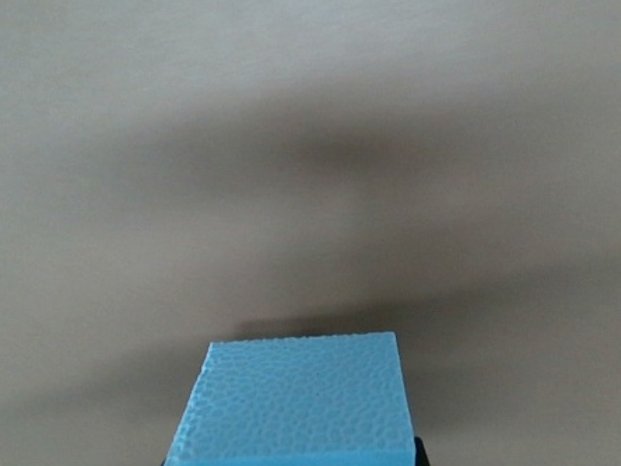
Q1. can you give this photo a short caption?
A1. a textured blue block seen up close against a plain grey-brown surface with soft shadows.

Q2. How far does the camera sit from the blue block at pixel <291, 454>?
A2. From where the picture was taken, the blue block at pixel <291, 454> is about 12.0 centimeters away.

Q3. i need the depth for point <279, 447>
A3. The distance from the camera to point <279, 447> is 12.3 centimeters.

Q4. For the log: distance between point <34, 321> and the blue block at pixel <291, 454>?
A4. The direct distance between point <34, 321> and the blue block at pixel <291, 454> works out to 13.3 centimeters.

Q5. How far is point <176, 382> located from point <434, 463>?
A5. The estimated distance from point <434, 463> to point <176, 382> is 11.1 centimeters.

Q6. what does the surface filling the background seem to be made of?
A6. it's too smooth and plain to say for sure what the greyish surface is made of.

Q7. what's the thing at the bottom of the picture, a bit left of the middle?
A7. it looks like a light blue block with a dimpled, textured face.

